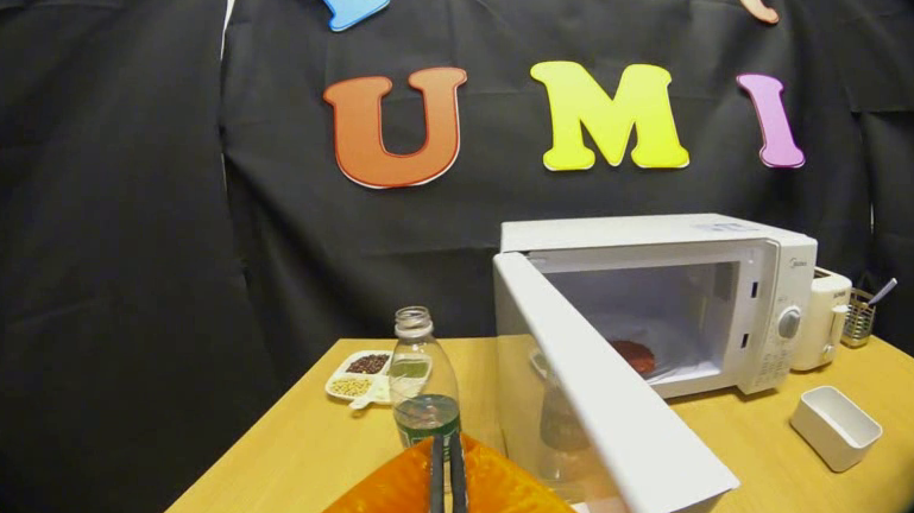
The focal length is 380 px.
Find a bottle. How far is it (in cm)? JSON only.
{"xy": [421, 375], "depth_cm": 29.2}
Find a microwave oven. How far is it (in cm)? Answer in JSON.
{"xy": [680, 286], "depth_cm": 51.7}
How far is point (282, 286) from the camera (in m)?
0.788
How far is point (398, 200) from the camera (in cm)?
76.1
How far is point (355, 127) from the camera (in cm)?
73.1
